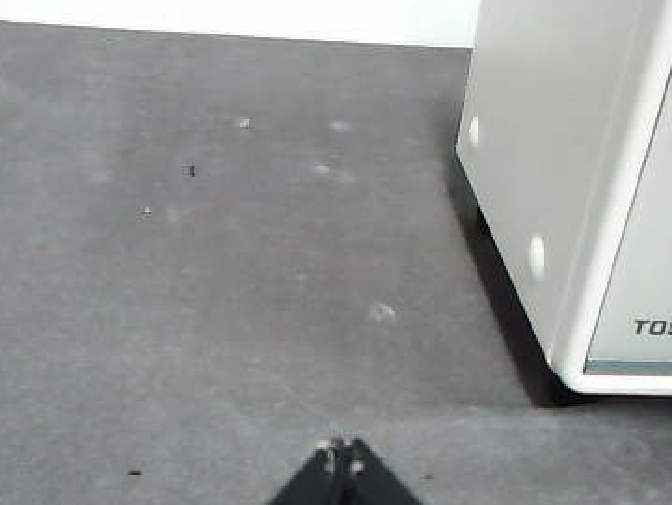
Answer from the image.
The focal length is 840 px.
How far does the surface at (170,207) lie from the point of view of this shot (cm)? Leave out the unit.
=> 45.2
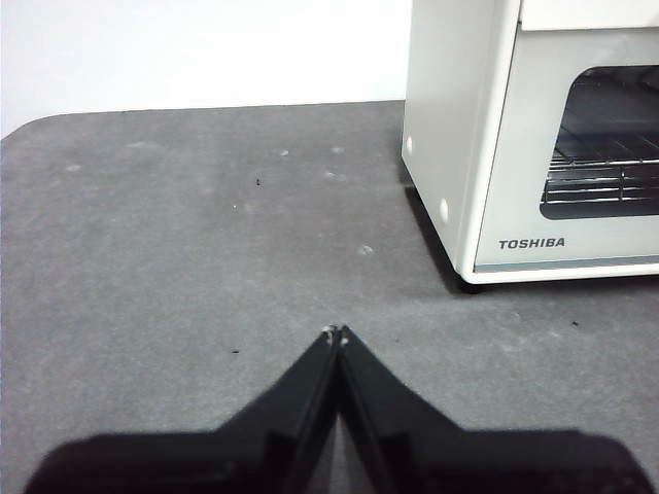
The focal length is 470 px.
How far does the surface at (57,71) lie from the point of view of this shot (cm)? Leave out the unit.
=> 67.7
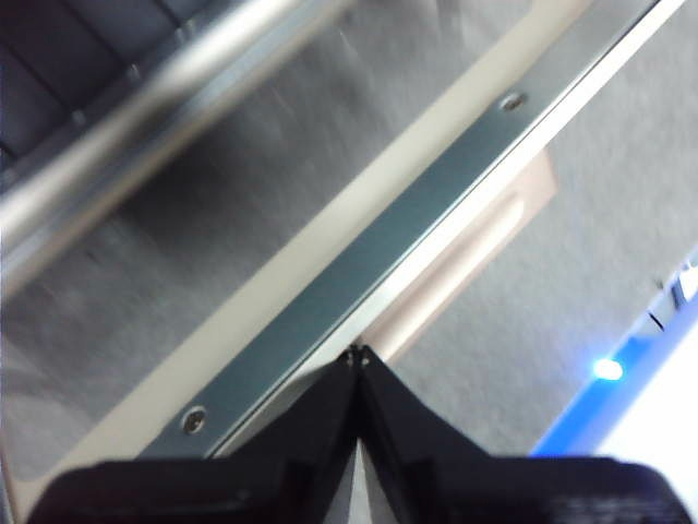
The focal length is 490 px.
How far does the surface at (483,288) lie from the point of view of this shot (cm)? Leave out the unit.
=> 29.5
